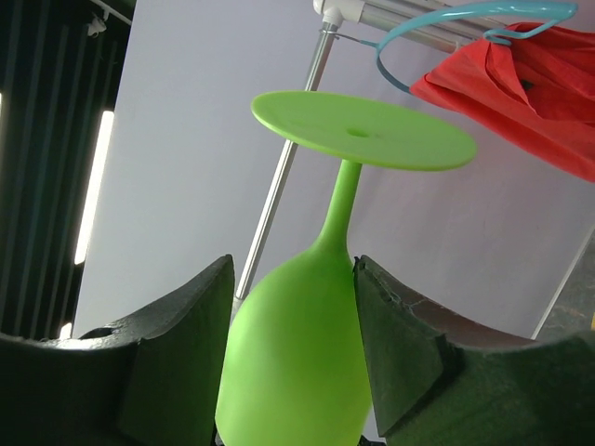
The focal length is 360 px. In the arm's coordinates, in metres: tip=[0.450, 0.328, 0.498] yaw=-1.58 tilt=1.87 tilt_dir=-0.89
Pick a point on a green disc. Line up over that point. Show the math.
Green disc: at (363, 130)
Where the gripper would land: (294, 265)
Offset right in the image ≈ 0.052 m
Offset up in the image ≈ -0.032 m (as if seen from straight overhead; perspective puts the point's pixel above the landing spot)
Image right, in the arm's axes = (cos(yaw), sin(yaw)) = (cos(-1.58), sin(-1.58)) = (-0.009, -1.000)
Image up, in the arm's axes = (-sin(yaw), cos(yaw)) = (1.000, -0.009)
Move = offset right × image right + offset up × image up = 0.052 × (-0.009, -1.000) + (-0.032) × (1.000, -0.009) = (-0.032, -0.052) m
Target = tip + move = (0.450, 0.328) + (-0.032, -0.052) = (0.418, 0.276) m
Distance to move = √((-0.032)² + (-0.052)²) = 0.061 m
Lined up before the move (within 0.02 m)? 0.061 ≥ 0.02, so no
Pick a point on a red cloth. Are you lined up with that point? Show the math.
Red cloth: at (546, 116)
Where the gripper would land: (294, 265)
Offset right in the image ≈ 0.210 m
Offset up in the image ≈ 0.199 m
Image right, in the arm's axes = (cos(yaw), sin(yaw)) = (cos(-1.58), sin(-1.58)) = (-0.009, -1.000)
Image up, in the arm's axes = (-sin(yaw), cos(yaw)) = (1.000, -0.009)
Move = offset right × image right + offset up × image up = 0.210 × (-0.009, -1.000) + 0.199 × (1.000, -0.009) = (0.197, -0.212) m
Target = tip + move = (0.450, 0.328) + (0.197, -0.212) = (0.647, 0.116) m
Distance to move = √(0.197² + (-0.212)²) = 0.289 m
Lined up (within 0.02 m)? 0.289 ≥ 0.02, so no
